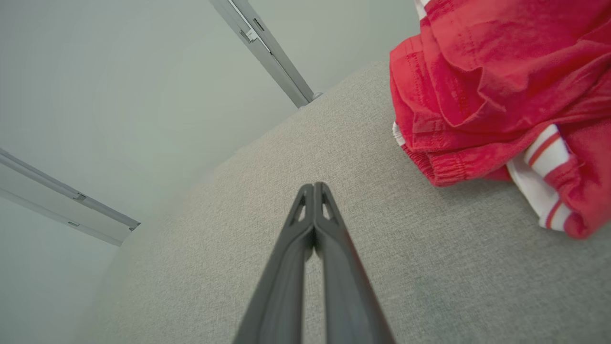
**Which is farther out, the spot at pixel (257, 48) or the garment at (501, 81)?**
The spot at pixel (257, 48) is further away.

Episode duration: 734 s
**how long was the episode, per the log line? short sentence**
The episode lasted 734 s.

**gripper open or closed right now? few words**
Closed, tips together

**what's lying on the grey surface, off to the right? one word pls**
Garment

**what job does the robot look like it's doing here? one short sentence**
It looks like it's about to handle or fold a red garment.

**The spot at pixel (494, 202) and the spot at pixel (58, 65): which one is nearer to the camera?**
Going with the spot at pixel (494, 202).

